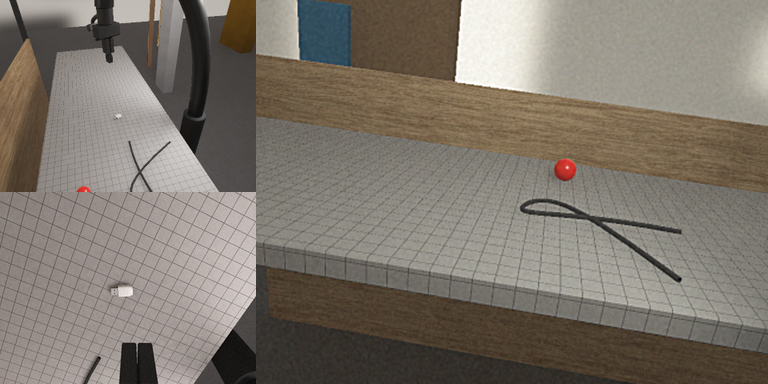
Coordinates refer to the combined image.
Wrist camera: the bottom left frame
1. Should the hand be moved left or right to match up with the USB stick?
left
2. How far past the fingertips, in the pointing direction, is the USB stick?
0.223 meters
